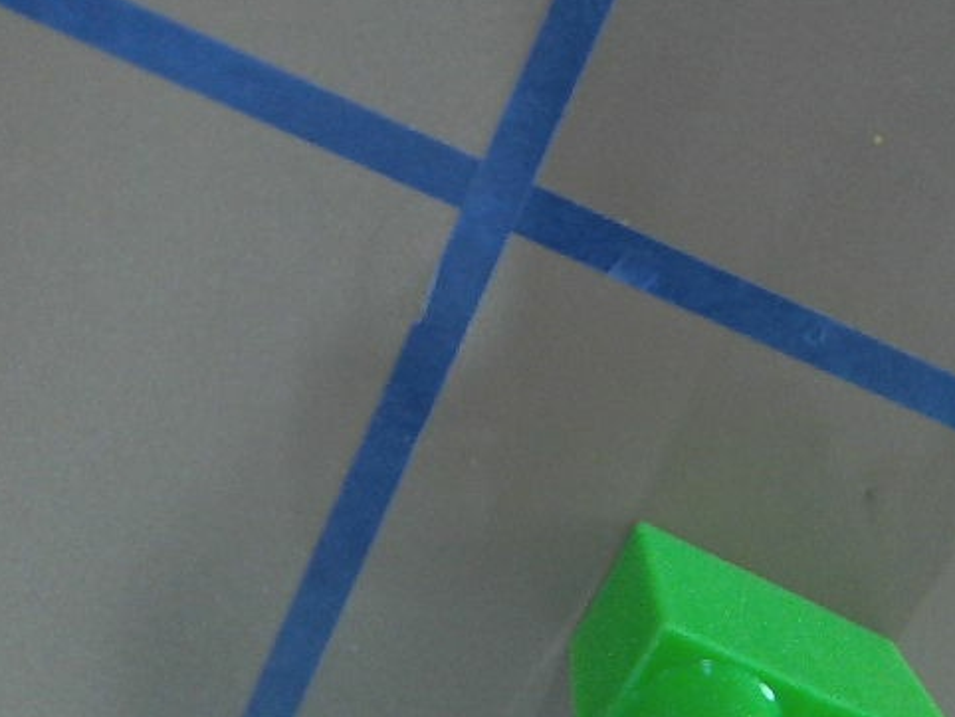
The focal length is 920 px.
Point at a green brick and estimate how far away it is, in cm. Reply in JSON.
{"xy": [708, 672], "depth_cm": 14.9}
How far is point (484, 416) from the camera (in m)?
0.178
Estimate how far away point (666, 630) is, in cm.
15.0
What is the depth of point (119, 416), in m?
0.174
